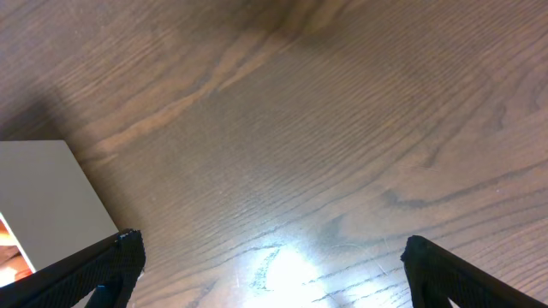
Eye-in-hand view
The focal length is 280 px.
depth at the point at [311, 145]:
0.296 m
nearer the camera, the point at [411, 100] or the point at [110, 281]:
The point at [110, 281]
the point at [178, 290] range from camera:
0.322 m
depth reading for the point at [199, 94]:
0.307 m
